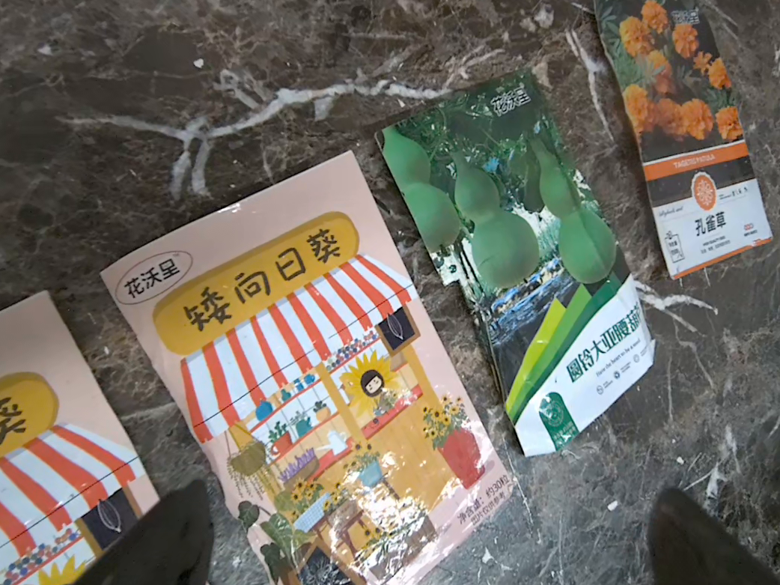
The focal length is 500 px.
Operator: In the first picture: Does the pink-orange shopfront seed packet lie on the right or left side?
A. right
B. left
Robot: B
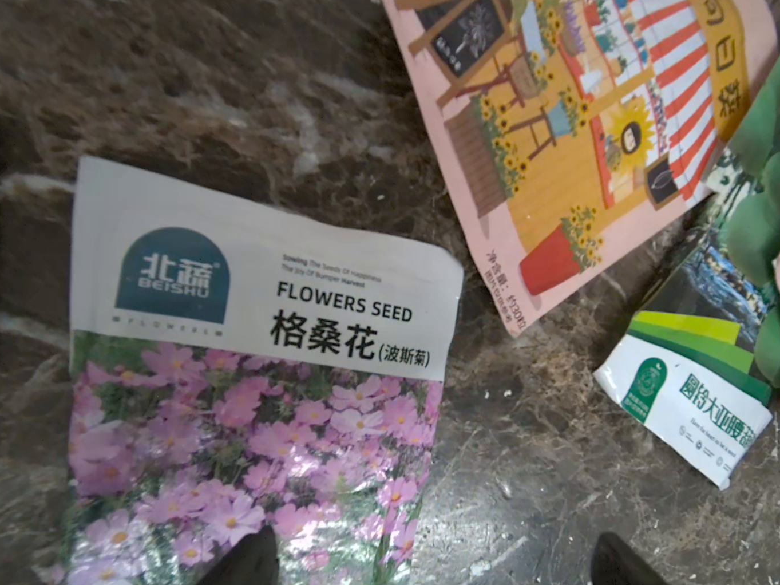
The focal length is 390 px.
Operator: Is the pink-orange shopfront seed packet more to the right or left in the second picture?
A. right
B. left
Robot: A
